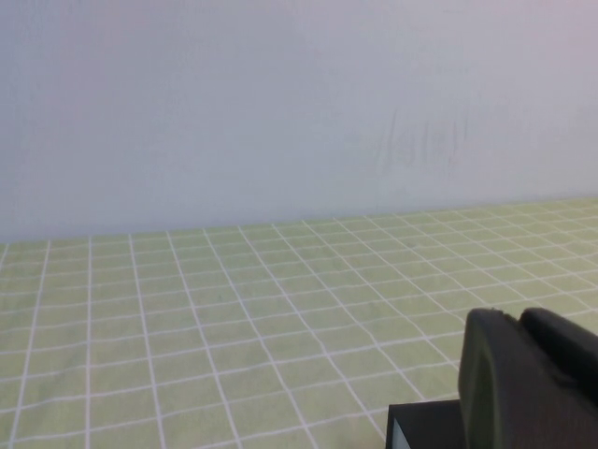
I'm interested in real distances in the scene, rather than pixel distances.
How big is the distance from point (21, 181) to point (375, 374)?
1.706 feet

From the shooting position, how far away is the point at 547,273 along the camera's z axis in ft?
2.205

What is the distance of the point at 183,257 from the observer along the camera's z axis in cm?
71.5

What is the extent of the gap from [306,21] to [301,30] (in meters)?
0.014

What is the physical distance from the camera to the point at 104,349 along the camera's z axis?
0.509 metres

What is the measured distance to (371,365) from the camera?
485mm

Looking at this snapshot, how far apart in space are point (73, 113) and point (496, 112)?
0.628 metres

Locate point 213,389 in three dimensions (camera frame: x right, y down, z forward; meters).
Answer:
(-0.065, 0.126, 0.452)

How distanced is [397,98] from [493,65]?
164 millimetres

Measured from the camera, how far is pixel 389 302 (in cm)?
60.1

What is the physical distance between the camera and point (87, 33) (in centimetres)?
68.2

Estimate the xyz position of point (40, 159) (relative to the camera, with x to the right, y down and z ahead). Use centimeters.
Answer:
(-32.3, -9.2, 72.2)

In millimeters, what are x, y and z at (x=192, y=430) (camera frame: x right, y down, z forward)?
(-74, 142, 405)

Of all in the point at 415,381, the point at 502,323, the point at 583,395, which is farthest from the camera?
the point at 415,381

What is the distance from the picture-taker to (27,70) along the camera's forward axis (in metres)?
0.679

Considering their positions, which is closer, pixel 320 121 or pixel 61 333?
pixel 61 333

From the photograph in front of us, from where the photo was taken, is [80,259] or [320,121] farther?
[320,121]

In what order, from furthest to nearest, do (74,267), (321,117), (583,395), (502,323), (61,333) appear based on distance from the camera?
(321,117) > (74,267) > (61,333) > (502,323) > (583,395)

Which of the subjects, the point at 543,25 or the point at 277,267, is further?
the point at 543,25

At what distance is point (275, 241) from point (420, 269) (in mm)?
201

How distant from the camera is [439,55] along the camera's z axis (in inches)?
32.99

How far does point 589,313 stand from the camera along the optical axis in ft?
1.891

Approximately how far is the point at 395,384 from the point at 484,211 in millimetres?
518
